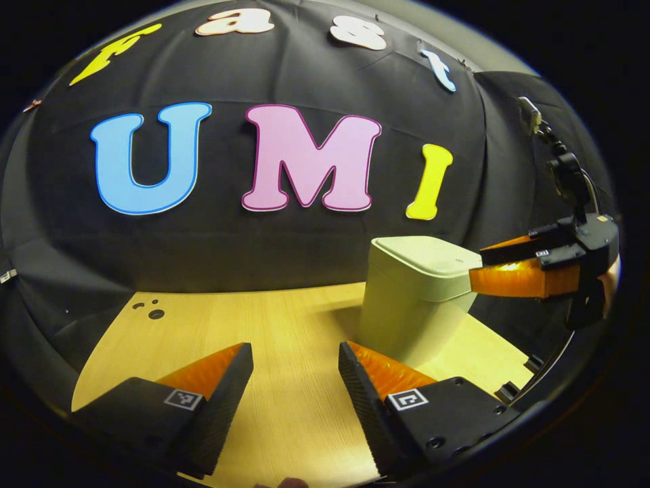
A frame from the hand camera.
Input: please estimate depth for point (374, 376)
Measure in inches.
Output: 3.8
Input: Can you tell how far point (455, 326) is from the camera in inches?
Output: 14.0
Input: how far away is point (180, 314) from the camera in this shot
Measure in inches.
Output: 18.4
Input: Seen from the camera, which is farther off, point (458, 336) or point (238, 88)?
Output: point (458, 336)
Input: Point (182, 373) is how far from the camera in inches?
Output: 3.1
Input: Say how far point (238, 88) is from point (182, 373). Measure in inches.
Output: 23.0
